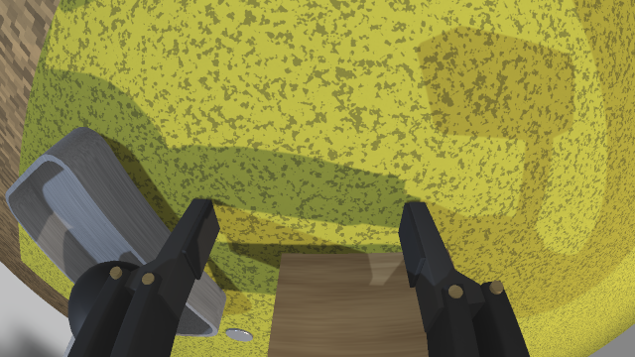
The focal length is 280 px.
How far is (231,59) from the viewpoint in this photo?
0.084 meters

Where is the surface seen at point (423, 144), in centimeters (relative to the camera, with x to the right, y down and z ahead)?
(3.9, -1.3, 10.0)

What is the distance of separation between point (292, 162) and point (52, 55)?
11.9 centimetres

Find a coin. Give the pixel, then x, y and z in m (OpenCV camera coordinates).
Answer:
(239, 334), at (-0.060, 0.121, 0.192)

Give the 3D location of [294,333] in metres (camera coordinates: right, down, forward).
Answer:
(-0.009, 0.061, 0.100)

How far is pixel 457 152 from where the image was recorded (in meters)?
0.101

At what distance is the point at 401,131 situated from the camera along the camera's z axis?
0.319 feet

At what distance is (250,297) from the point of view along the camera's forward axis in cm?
16.1

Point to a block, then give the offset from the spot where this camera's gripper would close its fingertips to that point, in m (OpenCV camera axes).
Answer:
(345,307), offset (0.016, 0.037, -0.010)

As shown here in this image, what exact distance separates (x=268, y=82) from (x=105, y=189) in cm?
8.1

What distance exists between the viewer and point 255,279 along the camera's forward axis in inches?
5.87

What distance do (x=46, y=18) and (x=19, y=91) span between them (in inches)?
19.24

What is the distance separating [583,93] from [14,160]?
2.302m

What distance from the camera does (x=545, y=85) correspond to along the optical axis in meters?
0.082

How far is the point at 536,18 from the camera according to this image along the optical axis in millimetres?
68

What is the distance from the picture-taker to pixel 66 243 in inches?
5.37

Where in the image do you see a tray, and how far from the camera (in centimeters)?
(86, 232), 13.3 centimeters
